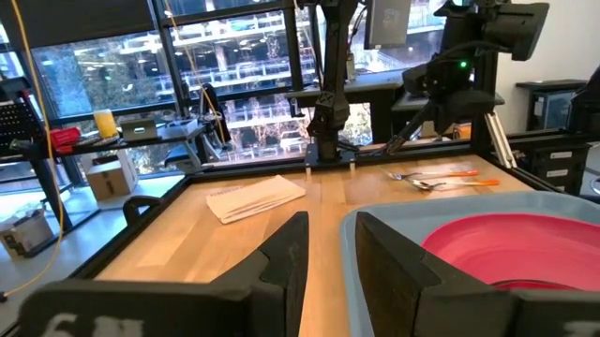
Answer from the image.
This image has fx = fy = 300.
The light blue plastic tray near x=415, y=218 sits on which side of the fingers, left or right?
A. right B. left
A
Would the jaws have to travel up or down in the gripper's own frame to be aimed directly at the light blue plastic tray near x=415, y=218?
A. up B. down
B
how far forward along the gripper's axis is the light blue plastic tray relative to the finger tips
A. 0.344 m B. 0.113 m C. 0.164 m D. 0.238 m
A
